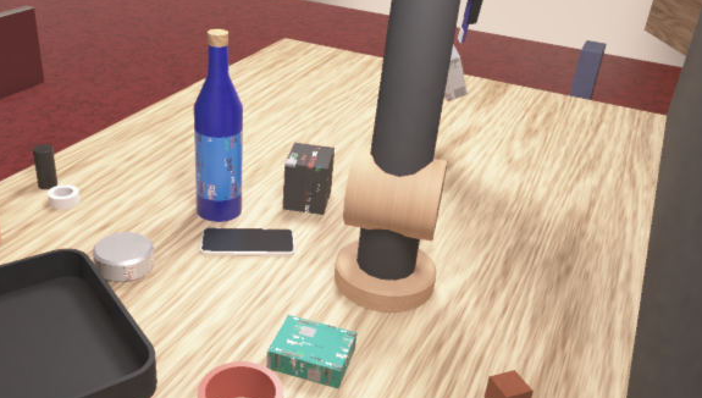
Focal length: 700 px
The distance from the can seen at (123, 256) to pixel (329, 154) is 39 cm.
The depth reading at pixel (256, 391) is 79 cm.
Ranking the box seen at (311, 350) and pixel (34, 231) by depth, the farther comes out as pixel (34, 231).
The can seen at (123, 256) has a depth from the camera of 96 cm.
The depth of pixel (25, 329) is 86 cm.
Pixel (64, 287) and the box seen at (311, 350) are 37 cm apart.
